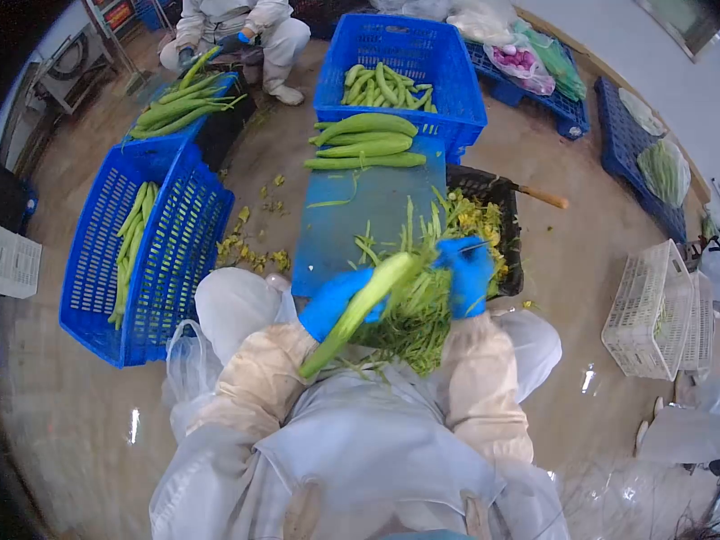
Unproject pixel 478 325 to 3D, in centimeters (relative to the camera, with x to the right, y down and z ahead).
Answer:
(17.0, 7.9, 36.9)

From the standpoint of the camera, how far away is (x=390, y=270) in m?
0.397

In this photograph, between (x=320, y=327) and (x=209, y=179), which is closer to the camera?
(x=320, y=327)

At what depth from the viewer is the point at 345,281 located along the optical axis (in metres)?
0.413

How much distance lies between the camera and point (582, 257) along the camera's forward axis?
938 mm

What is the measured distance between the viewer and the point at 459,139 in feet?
2.395

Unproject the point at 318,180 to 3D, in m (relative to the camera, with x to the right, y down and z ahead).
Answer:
(-0.101, -0.216, 0.638)

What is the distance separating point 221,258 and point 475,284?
890 mm

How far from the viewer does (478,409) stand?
0.349m

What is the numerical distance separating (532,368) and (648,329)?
89.2cm

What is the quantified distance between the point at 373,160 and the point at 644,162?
5.337 ft

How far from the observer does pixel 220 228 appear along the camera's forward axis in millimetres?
952

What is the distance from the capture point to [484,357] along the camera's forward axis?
0.358 m

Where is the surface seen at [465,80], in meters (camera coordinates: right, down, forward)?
(0.342, -0.663, 0.737)

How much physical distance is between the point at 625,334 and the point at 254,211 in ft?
5.353

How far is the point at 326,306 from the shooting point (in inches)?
15.87

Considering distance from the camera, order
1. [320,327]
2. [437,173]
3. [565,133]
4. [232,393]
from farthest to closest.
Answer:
1. [565,133]
2. [437,173]
3. [320,327]
4. [232,393]

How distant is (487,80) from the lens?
3.426 feet

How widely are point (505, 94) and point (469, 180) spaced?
78.0 centimetres

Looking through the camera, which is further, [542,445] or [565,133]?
[565,133]

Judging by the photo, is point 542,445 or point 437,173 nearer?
point 437,173

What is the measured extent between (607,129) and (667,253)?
0.869 meters

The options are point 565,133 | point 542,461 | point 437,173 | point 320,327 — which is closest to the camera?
point 320,327
